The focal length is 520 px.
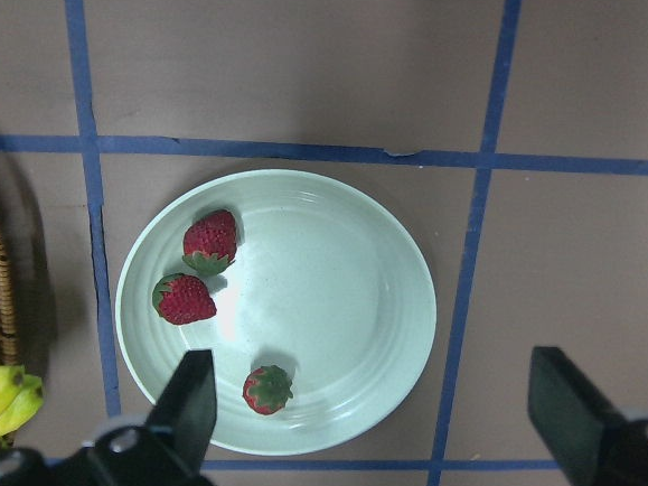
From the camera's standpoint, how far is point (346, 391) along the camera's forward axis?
1.191 feet

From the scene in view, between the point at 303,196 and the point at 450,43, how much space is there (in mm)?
121

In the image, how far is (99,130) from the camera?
0.996ft

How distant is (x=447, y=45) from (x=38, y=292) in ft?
0.96

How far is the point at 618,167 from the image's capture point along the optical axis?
32.4 centimetres

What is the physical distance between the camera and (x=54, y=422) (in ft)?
1.23

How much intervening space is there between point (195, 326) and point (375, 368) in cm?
12.3

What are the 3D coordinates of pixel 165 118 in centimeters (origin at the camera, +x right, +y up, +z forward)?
(-9.2, 7.2, 30.2)

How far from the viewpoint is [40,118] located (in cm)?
30.0

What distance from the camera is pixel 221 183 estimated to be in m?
0.29

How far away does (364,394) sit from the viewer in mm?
360

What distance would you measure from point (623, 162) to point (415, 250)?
14.5cm

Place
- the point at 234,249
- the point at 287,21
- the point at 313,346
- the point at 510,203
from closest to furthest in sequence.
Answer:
1. the point at 287,21
2. the point at 234,249
3. the point at 510,203
4. the point at 313,346

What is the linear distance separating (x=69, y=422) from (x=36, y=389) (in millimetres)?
90

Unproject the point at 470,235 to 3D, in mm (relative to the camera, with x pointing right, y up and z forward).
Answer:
(95, 5, 337)

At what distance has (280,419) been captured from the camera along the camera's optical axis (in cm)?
36.8

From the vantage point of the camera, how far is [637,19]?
0.29 meters

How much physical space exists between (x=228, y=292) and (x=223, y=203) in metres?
0.06

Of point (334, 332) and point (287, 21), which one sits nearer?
point (287, 21)

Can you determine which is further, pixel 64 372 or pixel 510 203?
pixel 64 372

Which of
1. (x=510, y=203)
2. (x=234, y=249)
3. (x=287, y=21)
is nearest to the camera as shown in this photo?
(x=287, y=21)

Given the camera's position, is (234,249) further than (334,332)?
No

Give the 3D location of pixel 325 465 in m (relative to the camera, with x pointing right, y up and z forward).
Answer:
(0.001, -0.168, 0.400)
